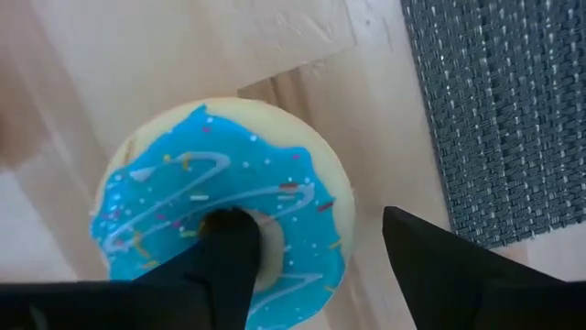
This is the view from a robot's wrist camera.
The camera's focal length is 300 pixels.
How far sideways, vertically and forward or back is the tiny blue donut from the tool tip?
left by 0.033 m, then up by 0.029 m, then back by 0.022 m

